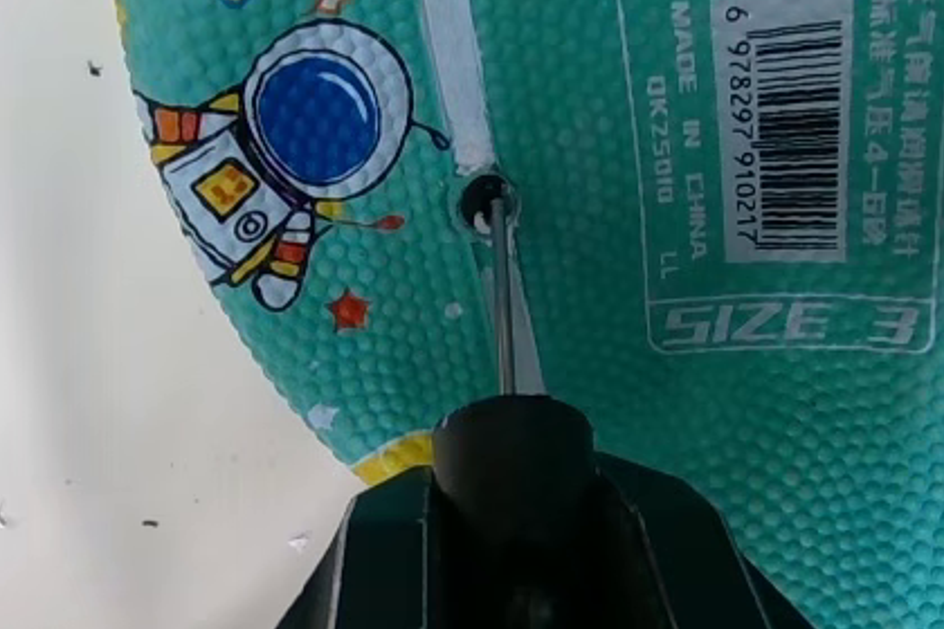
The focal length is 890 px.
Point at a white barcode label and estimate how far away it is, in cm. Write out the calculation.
Pixel: (785, 37)
Endpoints: (720, 121), (848, 121)
Apparent span = 848 − 720 = 128 px
True span ≈ 1.3 cm
Depth = focal length × true span / apparent span = 890 × 1.3 / 128 = 9.0 cm
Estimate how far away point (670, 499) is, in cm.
8.4
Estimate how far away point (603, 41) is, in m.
0.097
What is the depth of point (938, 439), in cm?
9.9
